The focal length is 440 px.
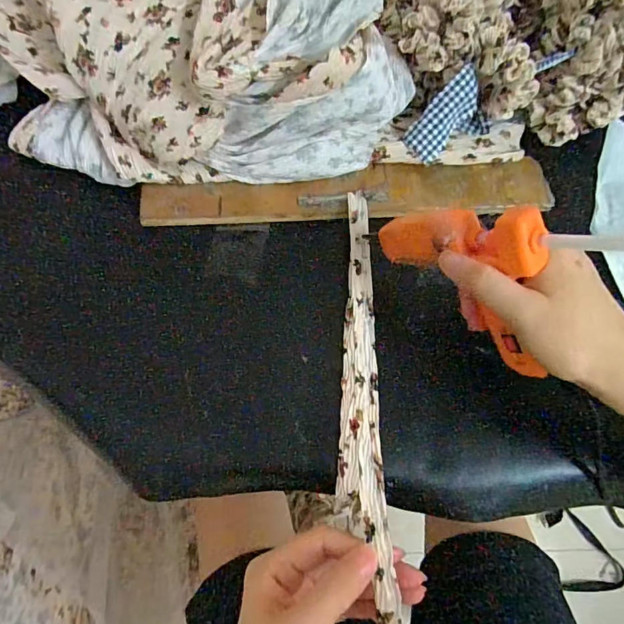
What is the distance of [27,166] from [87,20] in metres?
0.15

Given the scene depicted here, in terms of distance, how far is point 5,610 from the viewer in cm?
56.6

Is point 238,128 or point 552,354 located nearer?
point 552,354

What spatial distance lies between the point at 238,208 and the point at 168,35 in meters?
0.14

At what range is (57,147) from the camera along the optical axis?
1.284ft

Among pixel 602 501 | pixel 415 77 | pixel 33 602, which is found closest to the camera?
pixel 602 501

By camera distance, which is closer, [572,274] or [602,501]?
[572,274]

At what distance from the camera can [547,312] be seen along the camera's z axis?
249 mm

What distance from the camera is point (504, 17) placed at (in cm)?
38.9

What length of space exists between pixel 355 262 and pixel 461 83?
7.29 inches

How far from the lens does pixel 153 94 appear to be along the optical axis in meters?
0.34

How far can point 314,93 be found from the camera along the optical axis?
0.34 metres

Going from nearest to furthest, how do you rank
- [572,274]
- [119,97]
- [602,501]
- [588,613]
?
[572,274] < [602,501] < [119,97] < [588,613]

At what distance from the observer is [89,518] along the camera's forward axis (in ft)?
1.97

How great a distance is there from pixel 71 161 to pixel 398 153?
0.958 ft

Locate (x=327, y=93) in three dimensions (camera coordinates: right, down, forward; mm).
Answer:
(12, -166, 335)

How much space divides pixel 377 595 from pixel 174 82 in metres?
0.38

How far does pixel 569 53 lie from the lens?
41.2 centimetres

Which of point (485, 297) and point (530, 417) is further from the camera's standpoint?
point (530, 417)

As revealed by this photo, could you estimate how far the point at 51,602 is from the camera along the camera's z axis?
560 mm

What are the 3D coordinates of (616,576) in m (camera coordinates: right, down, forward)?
(0.643, 0.558, 0.935)

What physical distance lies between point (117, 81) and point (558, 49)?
0.40 metres

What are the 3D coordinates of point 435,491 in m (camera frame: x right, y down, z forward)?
(0.106, 0.154, 0.379)
